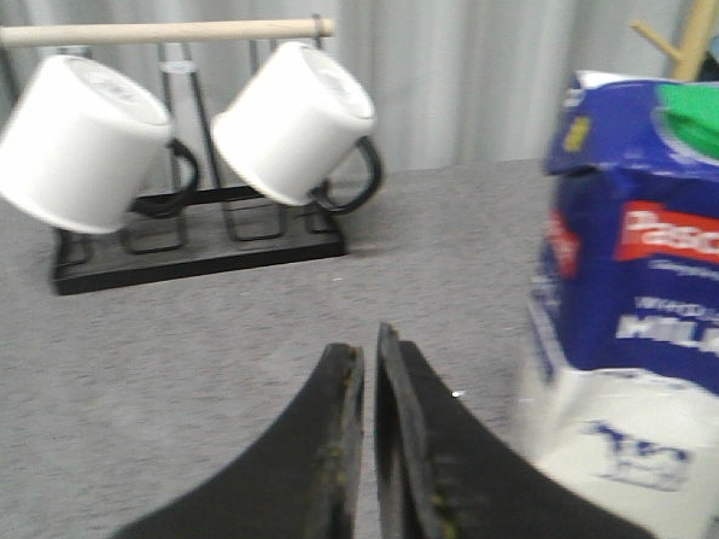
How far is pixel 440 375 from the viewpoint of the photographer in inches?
15.09

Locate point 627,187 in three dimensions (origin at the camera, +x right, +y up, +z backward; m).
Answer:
(0.077, 0.024, -0.169)

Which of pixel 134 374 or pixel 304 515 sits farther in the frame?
pixel 134 374

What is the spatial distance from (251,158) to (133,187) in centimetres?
8.3

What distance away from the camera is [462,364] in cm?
39.2

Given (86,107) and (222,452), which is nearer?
(222,452)

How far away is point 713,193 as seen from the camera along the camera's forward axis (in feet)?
0.543

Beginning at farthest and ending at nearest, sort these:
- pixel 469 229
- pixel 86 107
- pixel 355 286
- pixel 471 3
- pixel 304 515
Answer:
1. pixel 471 3
2. pixel 469 229
3. pixel 355 286
4. pixel 86 107
5. pixel 304 515

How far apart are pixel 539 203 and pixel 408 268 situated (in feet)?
0.634

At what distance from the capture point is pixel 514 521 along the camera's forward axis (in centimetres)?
6.2

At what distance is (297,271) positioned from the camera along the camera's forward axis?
18.91 inches

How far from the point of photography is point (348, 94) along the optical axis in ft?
1.409

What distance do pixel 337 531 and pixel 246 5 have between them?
0.558 m

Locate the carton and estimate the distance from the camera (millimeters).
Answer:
(639,321), 194 millimeters

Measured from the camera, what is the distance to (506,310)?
44.2cm

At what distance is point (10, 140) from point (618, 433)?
37.8cm

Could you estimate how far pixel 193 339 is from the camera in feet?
1.336

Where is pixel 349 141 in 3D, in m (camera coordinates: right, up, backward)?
(-0.007, 0.091, -0.417)
